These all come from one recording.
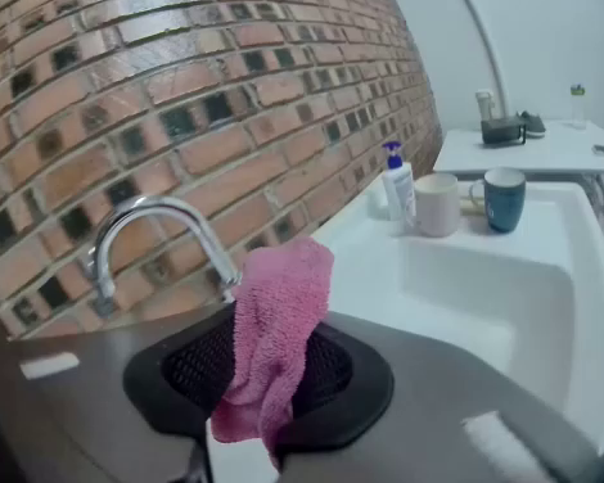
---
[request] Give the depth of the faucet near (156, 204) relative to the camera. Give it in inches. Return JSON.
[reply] {"value_in": 6.2}
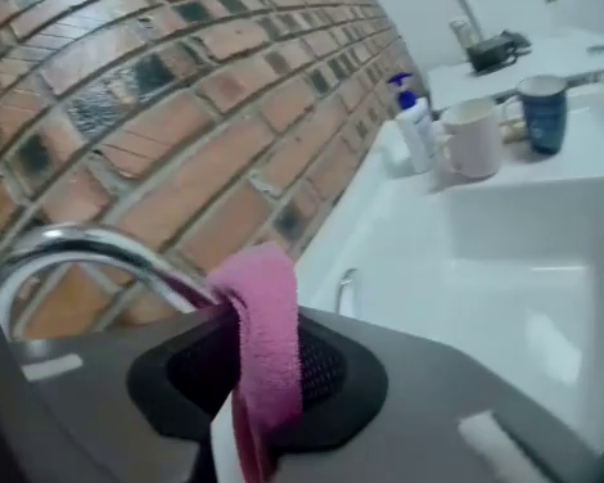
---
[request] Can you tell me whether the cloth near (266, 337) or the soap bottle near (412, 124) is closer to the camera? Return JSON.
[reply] {"value": "cloth"}
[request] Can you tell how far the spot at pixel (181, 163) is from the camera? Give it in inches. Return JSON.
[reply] {"value_in": 6.0}
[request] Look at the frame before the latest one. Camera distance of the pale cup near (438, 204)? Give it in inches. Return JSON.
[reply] {"value_in": 12.2}
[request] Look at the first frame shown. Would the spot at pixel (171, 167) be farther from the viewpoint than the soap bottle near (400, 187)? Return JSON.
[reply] {"value": false}
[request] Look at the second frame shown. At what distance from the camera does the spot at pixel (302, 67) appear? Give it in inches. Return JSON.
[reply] {"value_in": 9.5}
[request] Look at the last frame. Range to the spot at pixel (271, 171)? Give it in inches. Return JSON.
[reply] {"value_in": 8.8}
